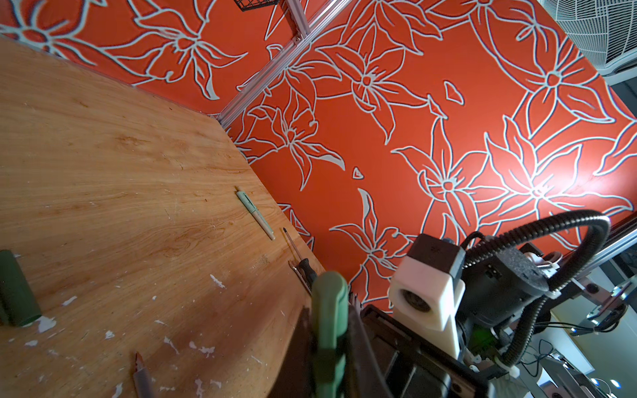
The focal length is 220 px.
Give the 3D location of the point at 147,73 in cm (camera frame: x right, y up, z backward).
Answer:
(-39.7, 24.7, -50.2)

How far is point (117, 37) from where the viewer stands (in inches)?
16.23

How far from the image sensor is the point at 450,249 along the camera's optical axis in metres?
0.146

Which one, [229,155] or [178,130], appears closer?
[178,130]

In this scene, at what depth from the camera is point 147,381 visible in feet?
0.663

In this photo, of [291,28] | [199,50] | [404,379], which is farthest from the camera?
[291,28]

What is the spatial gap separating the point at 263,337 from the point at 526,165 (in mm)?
815

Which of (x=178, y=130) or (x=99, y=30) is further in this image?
(x=178, y=130)

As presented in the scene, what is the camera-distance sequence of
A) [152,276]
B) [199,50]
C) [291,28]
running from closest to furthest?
[152,276]
[199,50]
[291,28]

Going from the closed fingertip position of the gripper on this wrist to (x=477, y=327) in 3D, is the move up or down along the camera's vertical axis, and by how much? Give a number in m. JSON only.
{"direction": "down", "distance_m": 0.070}

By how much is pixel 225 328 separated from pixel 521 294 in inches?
13.00

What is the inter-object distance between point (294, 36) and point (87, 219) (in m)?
0.709

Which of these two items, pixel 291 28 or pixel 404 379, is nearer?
pixel 404 379

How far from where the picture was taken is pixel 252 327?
13.24 inches

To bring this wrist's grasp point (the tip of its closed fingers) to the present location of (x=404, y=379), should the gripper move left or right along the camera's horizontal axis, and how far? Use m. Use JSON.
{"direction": "right", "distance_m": 0.056}

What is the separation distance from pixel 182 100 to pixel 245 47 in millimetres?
224

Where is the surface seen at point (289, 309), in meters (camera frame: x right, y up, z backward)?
(-0.067, -0.215, -0.436)

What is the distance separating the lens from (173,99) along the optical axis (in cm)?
60.0

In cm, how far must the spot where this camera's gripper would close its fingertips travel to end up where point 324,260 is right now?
71.9

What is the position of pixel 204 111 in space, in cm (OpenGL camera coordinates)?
(-38.4, 24.1, -72.1)

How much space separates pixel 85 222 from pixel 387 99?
73.1 centimetres

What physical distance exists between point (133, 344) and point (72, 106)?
1.064 feet

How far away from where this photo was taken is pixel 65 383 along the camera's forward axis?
168 millimetres

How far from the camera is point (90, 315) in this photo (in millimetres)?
201

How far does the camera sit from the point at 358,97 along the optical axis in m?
0.732

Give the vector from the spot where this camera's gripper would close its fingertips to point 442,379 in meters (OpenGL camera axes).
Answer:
(0.080, -0.067, -0.056)

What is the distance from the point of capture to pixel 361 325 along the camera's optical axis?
0.258 feet
